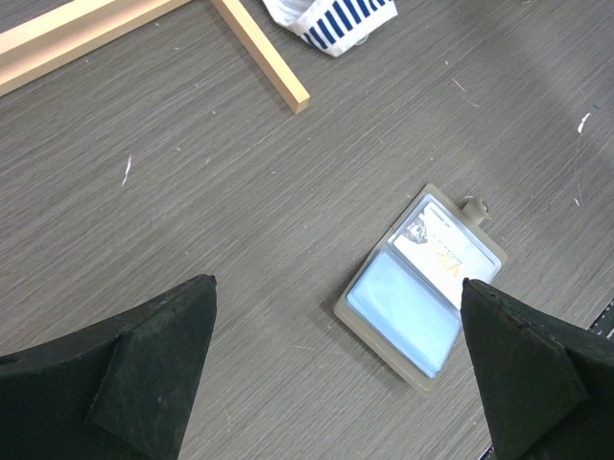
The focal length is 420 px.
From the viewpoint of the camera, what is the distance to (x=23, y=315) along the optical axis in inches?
12.23

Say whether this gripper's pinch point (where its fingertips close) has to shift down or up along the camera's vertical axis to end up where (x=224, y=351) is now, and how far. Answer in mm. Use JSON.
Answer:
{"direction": "down", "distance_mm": 75}

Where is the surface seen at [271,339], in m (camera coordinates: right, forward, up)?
(-0.027, 0.334, -0.088)

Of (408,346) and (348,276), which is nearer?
(408,346)

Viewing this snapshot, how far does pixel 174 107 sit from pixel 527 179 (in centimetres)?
33.5

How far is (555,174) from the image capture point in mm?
401

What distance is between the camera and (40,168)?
32.8 cm

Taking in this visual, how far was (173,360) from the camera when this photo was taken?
113 mm

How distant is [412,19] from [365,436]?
0.388 meters

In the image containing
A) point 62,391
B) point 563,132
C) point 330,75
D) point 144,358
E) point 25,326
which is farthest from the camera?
point 563,132

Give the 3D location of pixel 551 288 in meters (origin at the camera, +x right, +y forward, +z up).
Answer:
(0.236, 0.380, -0.057)

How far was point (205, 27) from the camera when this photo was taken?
0.366 m

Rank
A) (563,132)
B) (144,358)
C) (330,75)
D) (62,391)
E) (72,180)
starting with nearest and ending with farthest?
(62,391)
(144,358)
(72,180)
(330,75)
(563,132)

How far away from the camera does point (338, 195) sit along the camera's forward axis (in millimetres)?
361

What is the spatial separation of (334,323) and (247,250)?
0.305ft

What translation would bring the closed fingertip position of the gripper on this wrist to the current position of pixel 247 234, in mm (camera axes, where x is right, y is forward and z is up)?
(-58, 195, 15)

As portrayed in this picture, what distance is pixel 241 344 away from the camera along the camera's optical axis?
330 mm

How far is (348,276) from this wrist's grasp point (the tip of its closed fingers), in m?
0.206

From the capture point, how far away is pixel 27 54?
0.313 metres

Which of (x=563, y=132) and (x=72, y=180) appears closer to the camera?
(x=72, y=180)

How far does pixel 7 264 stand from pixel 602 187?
1.767ft

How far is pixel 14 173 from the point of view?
12.78 inches

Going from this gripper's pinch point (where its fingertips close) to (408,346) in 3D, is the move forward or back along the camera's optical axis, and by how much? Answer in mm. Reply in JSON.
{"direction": "forward", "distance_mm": 168}

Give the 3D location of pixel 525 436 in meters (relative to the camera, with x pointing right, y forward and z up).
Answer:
(0.051, 0.091, -0.048)

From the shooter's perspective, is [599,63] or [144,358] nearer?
[144,358]

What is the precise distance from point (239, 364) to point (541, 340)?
277 mm

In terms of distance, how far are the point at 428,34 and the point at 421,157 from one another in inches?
5.13
